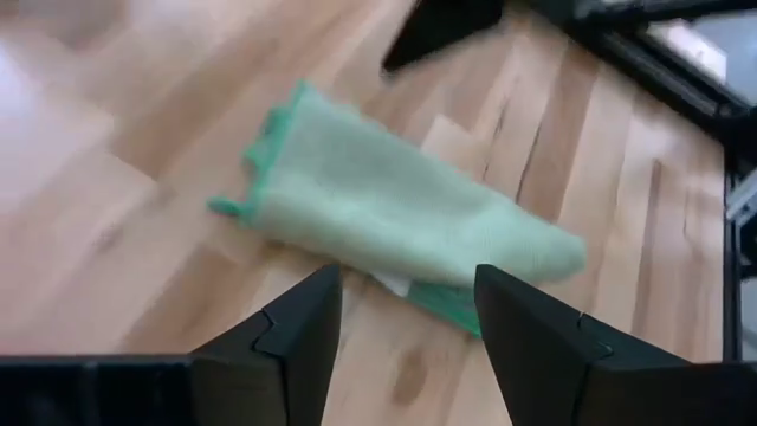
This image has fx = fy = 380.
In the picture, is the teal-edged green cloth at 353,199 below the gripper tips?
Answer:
No
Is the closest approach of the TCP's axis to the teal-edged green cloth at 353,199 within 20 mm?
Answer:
No
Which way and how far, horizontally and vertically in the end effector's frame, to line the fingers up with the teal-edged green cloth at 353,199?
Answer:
29 mm to the left, 20 mm down
